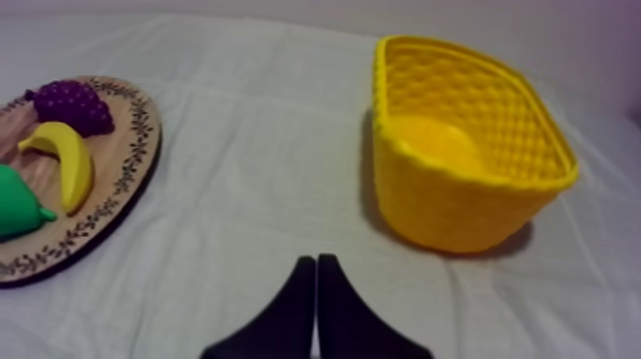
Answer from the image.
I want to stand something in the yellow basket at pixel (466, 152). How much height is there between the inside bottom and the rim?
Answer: Roughly 10.1 cm.
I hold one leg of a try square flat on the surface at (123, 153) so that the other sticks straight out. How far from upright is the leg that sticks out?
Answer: Roughly 11°.
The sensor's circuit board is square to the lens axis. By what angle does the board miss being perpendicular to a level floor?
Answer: Roughly 47°.
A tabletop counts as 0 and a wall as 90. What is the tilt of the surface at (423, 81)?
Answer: Roughly 83°.
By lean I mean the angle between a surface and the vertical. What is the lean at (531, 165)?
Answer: Roughly 13°.
